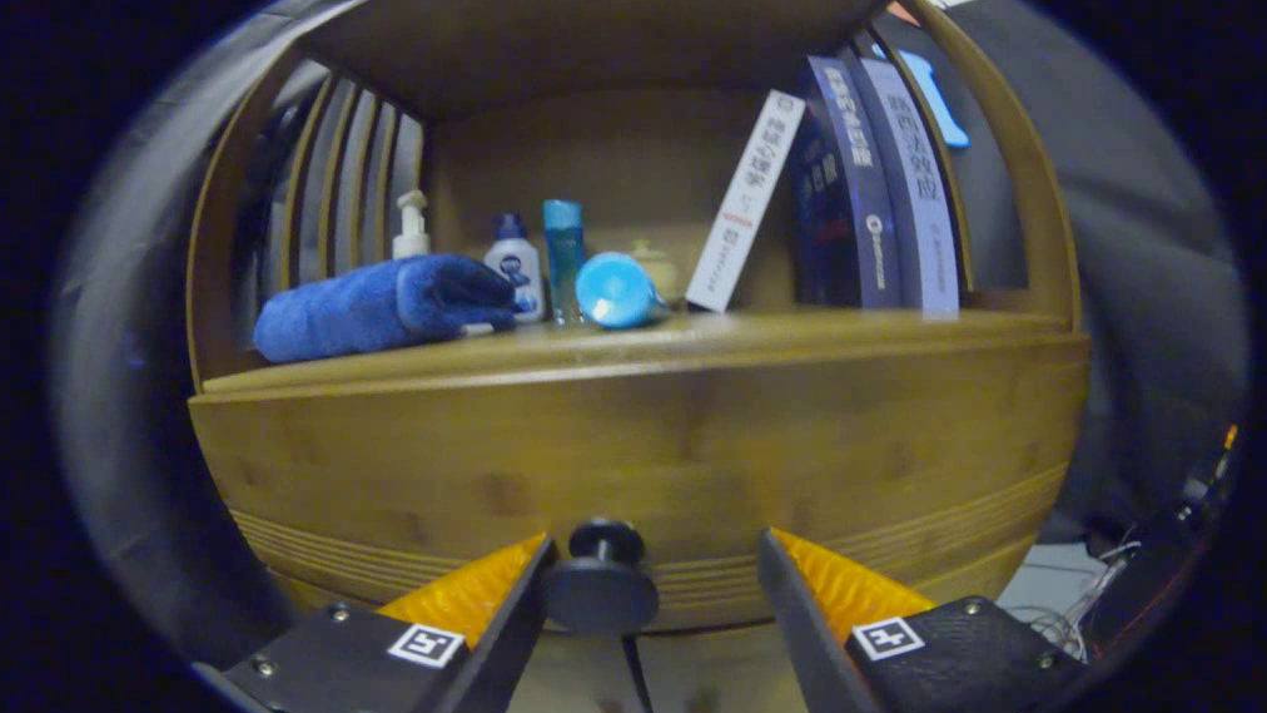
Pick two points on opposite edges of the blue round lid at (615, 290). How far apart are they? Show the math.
True span ≈ 3.4 cm
Edges: (575, 290), (654, 290)
Span in the image = 654 − 575 = 79 px
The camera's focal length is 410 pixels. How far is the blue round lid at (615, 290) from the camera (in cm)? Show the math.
Depth = focal length × true span / span in the image = 410 × 3.4 / 79 = 17.6 cm
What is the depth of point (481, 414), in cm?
13.2
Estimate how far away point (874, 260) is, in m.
0.258
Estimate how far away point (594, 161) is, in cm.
42.8
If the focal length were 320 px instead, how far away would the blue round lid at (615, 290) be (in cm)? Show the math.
Depth = focal length × true span / span in the image = 320 × 3.4 / 79 = 13.8 cm
